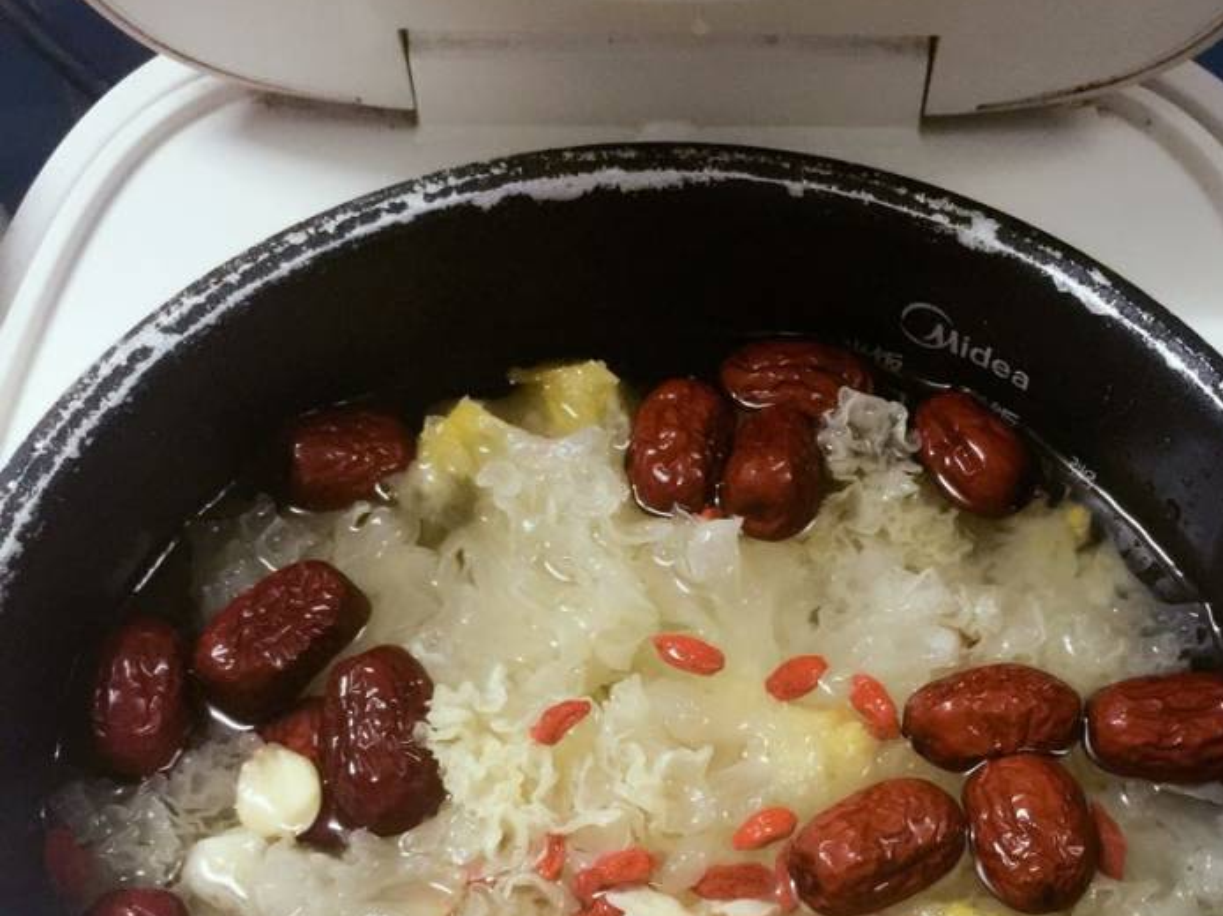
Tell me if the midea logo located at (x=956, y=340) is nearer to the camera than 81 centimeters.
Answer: yes
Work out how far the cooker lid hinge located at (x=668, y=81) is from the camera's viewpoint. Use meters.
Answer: approximately 0.434 meters
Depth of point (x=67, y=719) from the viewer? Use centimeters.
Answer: approximately 43.8 centimeters
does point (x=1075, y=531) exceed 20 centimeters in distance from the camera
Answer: yes
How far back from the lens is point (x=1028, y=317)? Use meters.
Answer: approximately 0.440 meters
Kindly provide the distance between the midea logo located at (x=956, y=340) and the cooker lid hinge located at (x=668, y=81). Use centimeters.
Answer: approximately 7.6 centimeters
